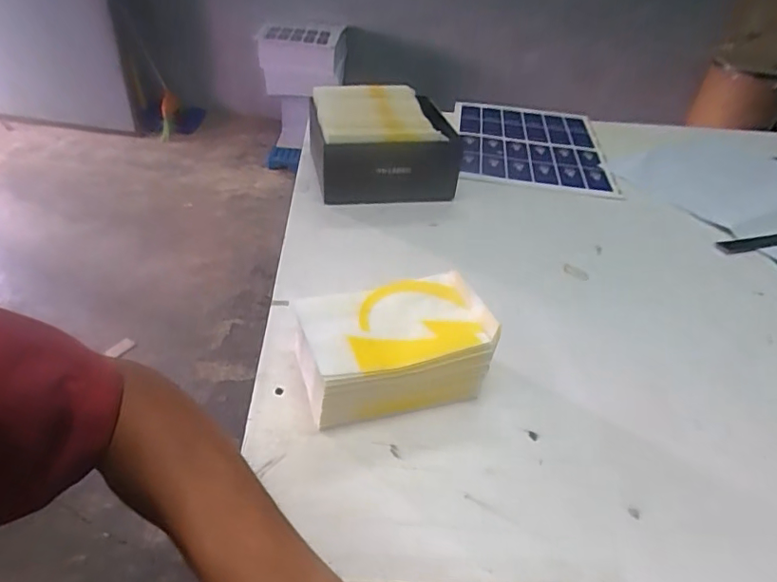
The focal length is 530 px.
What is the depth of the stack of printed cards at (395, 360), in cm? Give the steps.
Endpoints: (299, 367), (500, 326)
Real size ≈ 22.0 cm
Apparent size = sqrt((500 - 299)^2 + (367 - 326)^2) = 205 px
Distance from the camera = focal length * real size / apparent size = 530 * 22.0 / 205 = 56.9 cm
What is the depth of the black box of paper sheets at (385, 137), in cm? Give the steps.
Endpoints: (310, 144), (462, 144)
Real size ≈ 27.1 cm
Apparent size = 462 - 310 = 152 px
Distance from the camera = focal length * real size / apparent size = 530 * 27.1 / 152 = 94.5 cm
